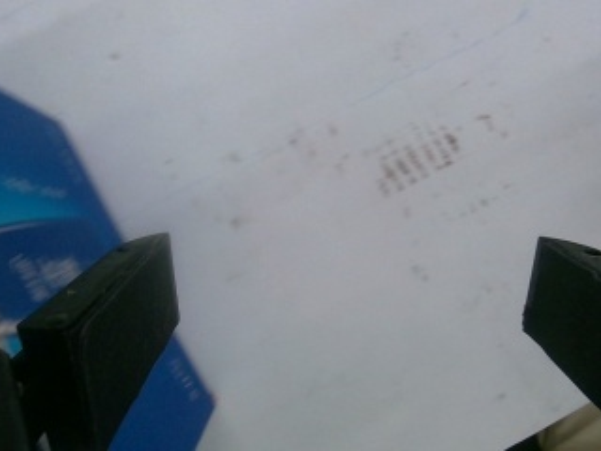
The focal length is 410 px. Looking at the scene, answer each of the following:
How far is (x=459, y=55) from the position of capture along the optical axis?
1.054 feet

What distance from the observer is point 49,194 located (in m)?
0.23

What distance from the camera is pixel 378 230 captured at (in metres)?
0.32

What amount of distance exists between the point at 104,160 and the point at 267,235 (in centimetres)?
13.6

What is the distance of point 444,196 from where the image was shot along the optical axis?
1.047 feet

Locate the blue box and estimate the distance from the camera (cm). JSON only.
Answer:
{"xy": [2, 177], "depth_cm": 19.9}

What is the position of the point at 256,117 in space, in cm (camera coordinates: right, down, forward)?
(-3.4, -8.3, 31.4)

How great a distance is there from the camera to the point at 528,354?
1.053ft

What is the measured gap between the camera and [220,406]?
1.018 feet

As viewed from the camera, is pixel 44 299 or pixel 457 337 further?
pixel 457 337

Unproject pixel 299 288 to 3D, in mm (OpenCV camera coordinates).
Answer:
(-1, 48, 314)

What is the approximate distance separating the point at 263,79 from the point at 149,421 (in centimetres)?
24.3

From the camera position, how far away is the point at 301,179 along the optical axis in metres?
0.32

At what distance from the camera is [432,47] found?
12.62 inches

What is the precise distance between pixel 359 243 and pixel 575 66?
9.01 inches

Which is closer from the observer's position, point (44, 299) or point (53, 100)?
point (44, 299)

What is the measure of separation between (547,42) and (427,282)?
0.22 m
